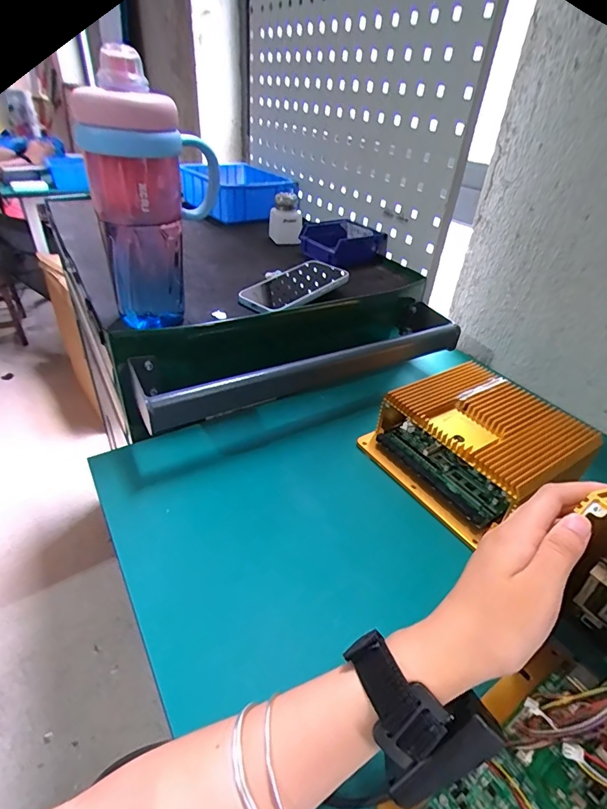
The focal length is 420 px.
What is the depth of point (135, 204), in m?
0.391
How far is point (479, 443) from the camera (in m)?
0.451
